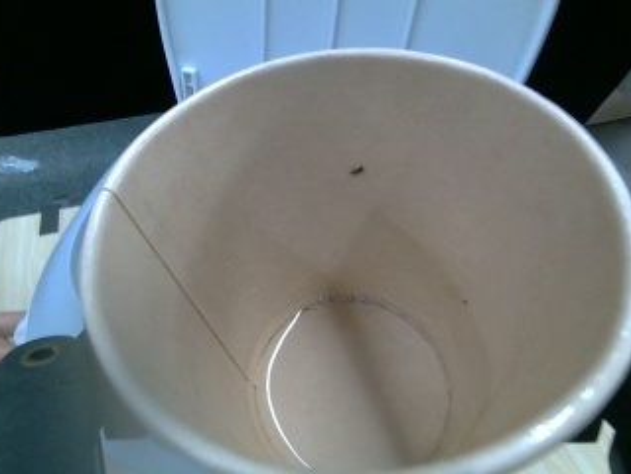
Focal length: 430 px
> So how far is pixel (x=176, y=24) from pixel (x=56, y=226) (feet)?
Approx. 1.3 ft.
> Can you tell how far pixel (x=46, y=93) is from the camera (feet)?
Approx. 4.1 ft.
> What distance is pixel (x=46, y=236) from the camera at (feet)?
Approx. 1.6 ft.
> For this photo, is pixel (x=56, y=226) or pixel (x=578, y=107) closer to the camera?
Pixel (x=56, y=226).
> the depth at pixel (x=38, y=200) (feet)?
Approx. 4.4 ft.
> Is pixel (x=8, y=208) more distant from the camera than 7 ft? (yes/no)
No.
